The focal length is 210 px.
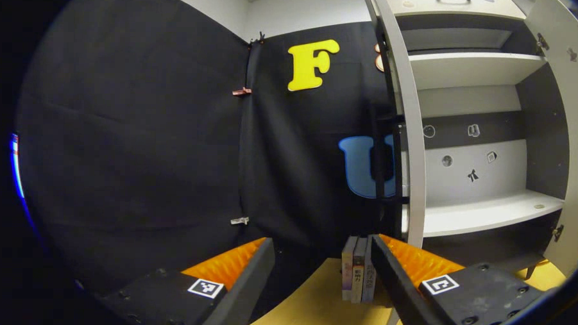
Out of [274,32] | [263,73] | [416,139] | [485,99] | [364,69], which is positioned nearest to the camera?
[416,139]

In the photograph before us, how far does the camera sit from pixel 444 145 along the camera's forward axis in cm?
53.6

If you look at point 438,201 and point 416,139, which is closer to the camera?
point 416,139

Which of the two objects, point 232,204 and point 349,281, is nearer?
point 349,281

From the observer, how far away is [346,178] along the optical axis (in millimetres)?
927

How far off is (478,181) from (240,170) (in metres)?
1.00

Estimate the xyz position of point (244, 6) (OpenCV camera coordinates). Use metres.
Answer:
(-0.501, -1.607, 1.357)

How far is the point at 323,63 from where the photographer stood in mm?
928

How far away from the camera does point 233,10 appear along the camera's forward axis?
1.27m

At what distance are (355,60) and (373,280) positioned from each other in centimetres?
106.4

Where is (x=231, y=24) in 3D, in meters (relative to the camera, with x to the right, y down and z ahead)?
(-0.537, -1.261, 1.286)

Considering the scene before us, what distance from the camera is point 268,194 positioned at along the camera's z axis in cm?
101.4

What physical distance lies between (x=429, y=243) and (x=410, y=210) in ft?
2.00

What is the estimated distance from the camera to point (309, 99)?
95.3 centimetres

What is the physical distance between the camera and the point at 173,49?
606 mm

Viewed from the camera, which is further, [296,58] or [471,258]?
[296,58]

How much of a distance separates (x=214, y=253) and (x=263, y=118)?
0.76 metres

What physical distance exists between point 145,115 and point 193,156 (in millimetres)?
268

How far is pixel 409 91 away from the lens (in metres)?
0.16

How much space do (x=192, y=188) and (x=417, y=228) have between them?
0.78m

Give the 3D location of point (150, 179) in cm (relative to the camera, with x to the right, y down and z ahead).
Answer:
(-48.4, 7.9, 59.6)

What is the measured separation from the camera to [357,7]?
3.043 ft

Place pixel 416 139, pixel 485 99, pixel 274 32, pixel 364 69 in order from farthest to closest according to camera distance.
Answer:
pixel 274 32 > pixel 364 69 > pixel 485 99 > pixel 416 139
